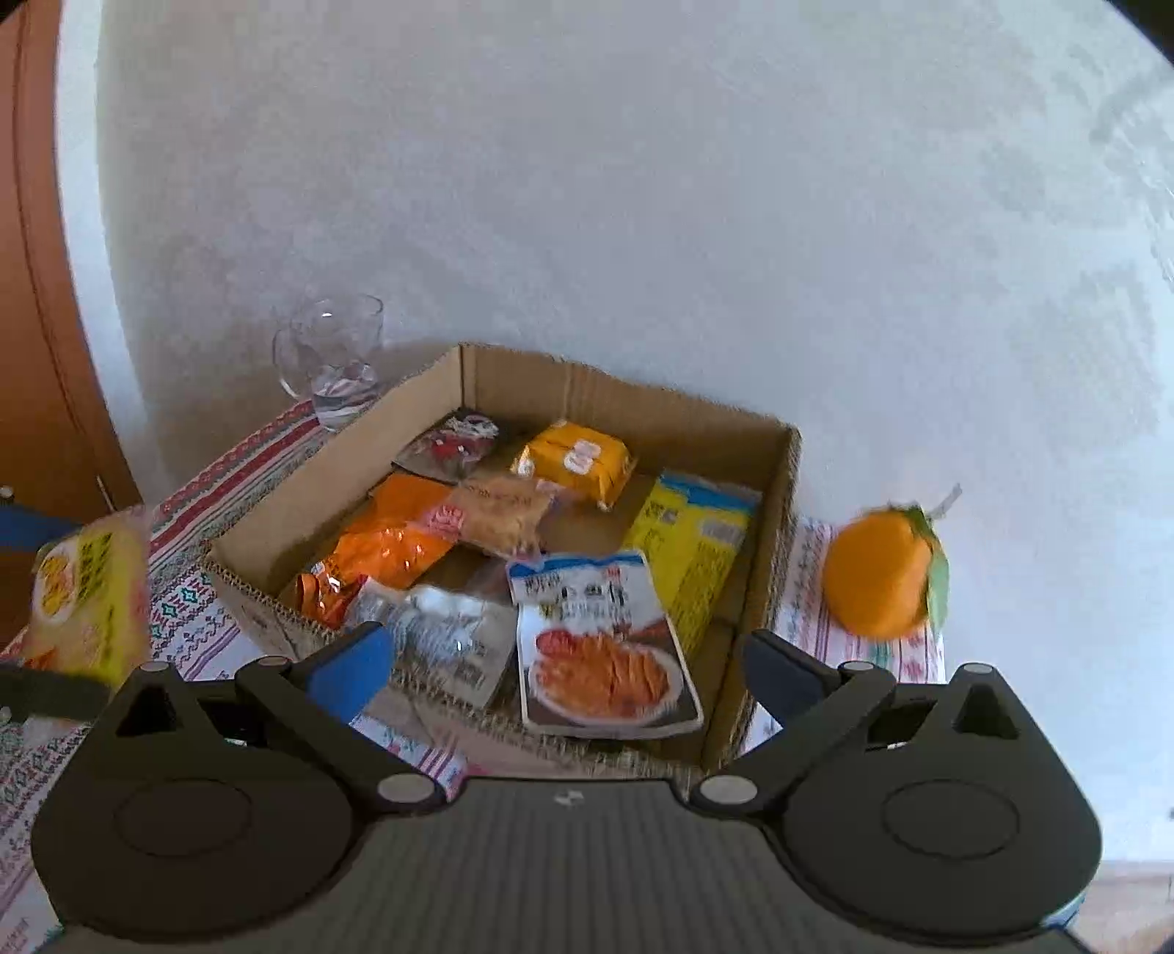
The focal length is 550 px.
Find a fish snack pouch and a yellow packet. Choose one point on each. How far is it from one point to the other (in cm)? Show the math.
Fish snack pouch: at (588, 461), depth ≈ 34.6 cm
Yellow packet: at (690, 525), depth ≈ 31.8 cm
Offset in the image plane ≈ 7.1 cm
Depth offset = 34.6 - 31.8 = 2.8 cm
Distance = √(offset in the image plane² + depth offset²) = √(7.1² + 2.8²) = 7.6 cm
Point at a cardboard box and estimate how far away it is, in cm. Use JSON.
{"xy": [670, 428], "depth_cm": 36.7}
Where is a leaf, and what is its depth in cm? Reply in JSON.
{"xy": [939, 568], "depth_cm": 26.4}
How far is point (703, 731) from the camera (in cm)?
22.5
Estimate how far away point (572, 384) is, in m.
0.378
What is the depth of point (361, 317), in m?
0.392
